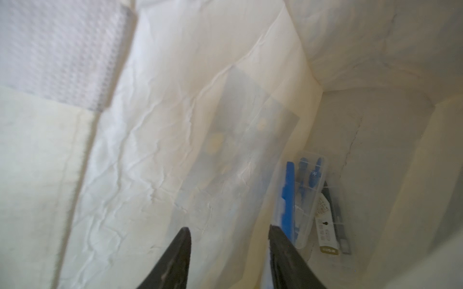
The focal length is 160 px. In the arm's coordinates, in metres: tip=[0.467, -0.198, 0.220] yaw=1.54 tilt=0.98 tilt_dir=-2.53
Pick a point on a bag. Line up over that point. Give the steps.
Bag: pixel (150, 125)
Spot straight below the gripper: (319, 207)
Offset right in the picture ≈ -0.007 m
Offset up in the picture ≈ 0.052 m
Picture right, in the arm's axes = (cos(yaw), sin(yaw)) = (cos(1.54), sin(1.54)) = (0.031, 1.000)
Picture up, in the arm's axes = (-sin(yaw), cos(yaw)) = (-1.000, 0.031)
Move = offset right × picture right + offset up × picture up = -0.007 × (0.031, 1.000) + 0.052 × (-1.000, 0.031) = (-0.052, -0.005) m
Goal = tip + move = (0.467, -0.198) + (-0.052, -0.005) = (0.415, -0.203) m
Distance to move = √((-0.052)² + (-0.005)²) = 0.052 m
Lined up to begin with (within 0.02 m)? 0.052 ≥ 0.02, so no
